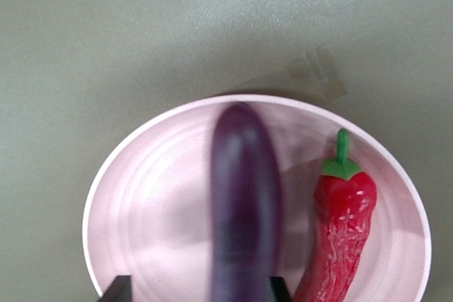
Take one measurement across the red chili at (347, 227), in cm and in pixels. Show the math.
Real span ~ 2.8 cm
Edge pixels: (317, 220), (369, 232)
Span in pixels = sqrt((369 - 317)**2 + (232 - 220)**2) = 53 px
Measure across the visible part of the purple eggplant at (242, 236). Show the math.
Real span ~ 4.0 cm
Edge pixels: (211, 235), (280, 238)
Span in pixels = sqrt((280 - 211)**2 + (238 - 235)**2) = 69 px
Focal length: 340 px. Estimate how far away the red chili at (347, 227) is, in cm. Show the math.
Depth = focal length * real span / span in pixels = 340 * 2.8 / 53 = 18.0 cm
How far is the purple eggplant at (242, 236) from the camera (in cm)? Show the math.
Depth = focal length * real span / span in pixels = 340 * 4.0 / 69 = 19.7 cm
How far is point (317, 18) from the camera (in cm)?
16.6
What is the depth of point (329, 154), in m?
0.185
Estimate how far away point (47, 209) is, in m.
0.227
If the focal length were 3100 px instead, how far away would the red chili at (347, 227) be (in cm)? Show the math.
Depth = focal length * real span / span in pixels = 3100 * 2.8 / 53 = 163.8 cm
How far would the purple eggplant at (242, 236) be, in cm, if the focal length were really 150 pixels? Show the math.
Depth = focal length * real span / span in pixels = 150 * 4.0 / 69 = 8.7 cm
